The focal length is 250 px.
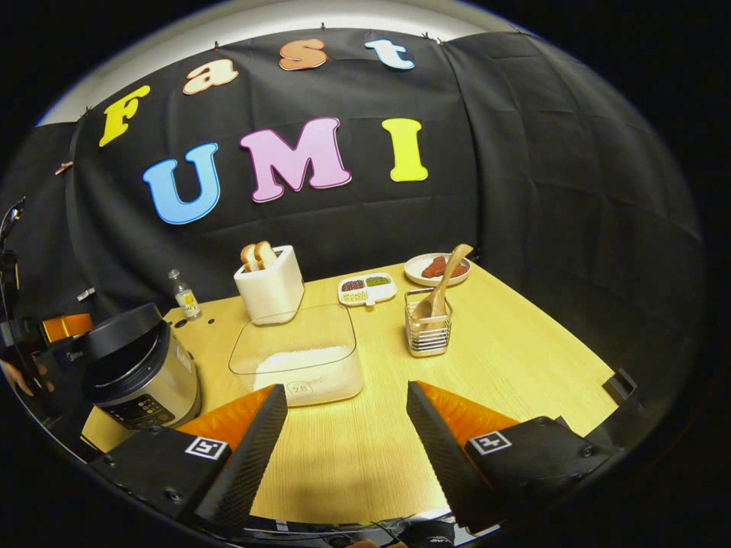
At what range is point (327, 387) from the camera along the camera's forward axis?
13.08 inches

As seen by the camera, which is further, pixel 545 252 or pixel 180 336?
pixel 545 252

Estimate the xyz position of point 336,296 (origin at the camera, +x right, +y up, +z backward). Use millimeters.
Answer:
(-87, -78, -741)

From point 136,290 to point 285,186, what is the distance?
32.55 inches

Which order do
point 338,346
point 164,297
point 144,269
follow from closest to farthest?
point 338,346 → point 144,269 → point 164,297

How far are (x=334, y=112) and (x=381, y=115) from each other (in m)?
0.19

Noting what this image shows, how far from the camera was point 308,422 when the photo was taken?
0.32 metres

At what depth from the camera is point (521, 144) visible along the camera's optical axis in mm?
706

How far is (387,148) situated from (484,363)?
0.89m

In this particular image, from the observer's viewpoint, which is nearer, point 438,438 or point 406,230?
point 438,438

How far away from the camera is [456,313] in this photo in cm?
54.8

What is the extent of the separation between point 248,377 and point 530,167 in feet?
3.83

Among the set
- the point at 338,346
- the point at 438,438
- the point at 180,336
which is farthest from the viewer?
the point at 180,336

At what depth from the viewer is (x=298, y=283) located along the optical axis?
72.6 centimetres

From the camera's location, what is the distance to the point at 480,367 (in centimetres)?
37.7

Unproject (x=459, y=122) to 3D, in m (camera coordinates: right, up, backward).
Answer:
(0.468, 0.813, -0.879)

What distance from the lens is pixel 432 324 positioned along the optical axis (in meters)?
0.42

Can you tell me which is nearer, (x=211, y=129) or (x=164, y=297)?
(x=211, y=129)

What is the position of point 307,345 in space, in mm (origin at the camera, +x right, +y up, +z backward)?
(-129, -185, -517)

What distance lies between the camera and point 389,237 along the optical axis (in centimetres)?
97.9

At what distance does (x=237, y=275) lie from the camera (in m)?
0.57

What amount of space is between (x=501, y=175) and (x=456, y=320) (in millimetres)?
810

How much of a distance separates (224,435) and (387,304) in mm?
590
